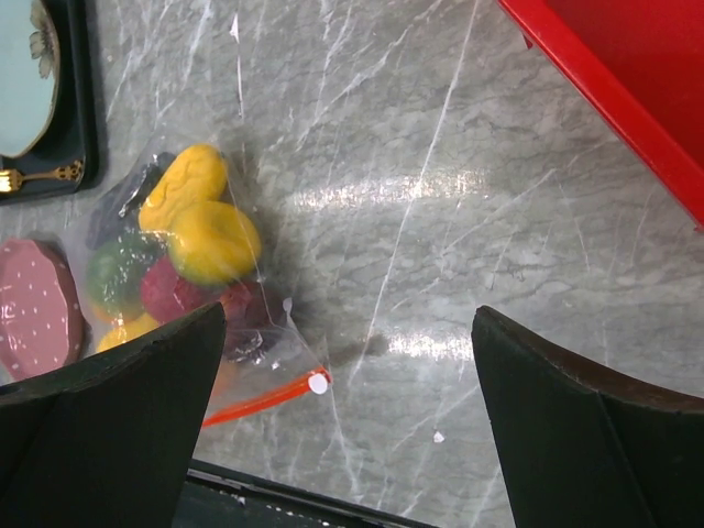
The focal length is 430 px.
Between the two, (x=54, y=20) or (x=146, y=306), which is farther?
(x=54, y=20)

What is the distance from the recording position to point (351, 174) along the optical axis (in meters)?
0.34

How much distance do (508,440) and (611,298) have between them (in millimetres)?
195

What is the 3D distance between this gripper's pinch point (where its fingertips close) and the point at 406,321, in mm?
187

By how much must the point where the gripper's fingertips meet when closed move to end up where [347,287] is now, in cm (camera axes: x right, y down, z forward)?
(-0.5, 0.2, 20.2)

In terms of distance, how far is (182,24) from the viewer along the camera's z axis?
0.41 m

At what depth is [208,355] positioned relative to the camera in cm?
13.7

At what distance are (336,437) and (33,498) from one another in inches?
12.69

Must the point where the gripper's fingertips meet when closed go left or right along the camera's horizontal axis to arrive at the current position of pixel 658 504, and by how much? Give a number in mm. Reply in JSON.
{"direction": "right", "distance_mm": 47}

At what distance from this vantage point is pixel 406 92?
12.44 inches

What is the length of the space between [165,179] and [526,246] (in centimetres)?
29.8

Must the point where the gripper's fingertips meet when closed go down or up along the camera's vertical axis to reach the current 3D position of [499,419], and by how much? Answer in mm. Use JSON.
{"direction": "down", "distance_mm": 25}

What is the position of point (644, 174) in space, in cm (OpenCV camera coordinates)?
(16.8, -5.2, 25.4)

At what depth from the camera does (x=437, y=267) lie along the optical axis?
1.035 feet

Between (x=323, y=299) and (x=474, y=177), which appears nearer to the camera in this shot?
(x=474, y=177)

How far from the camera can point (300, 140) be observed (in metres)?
0.36

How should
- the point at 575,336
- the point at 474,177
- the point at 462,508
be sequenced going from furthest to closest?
the point at 462,508 → the point at 474,177 → the point at 575,336

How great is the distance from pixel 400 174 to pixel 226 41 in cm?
21.3

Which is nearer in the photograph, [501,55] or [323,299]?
[501,55]

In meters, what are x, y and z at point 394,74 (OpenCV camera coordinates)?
(0.025, -0.139, 0.319)

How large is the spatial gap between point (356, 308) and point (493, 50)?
21.0cm

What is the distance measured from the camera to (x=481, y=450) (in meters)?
0.31

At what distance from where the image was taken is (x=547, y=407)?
8.9cm

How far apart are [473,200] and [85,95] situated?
43.8 cm

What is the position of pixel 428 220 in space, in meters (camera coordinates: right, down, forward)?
(0.050, -0.030, 0.316)

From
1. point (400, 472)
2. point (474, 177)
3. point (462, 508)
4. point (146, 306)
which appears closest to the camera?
point (474, 177)

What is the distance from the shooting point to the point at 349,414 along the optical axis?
36.0cm
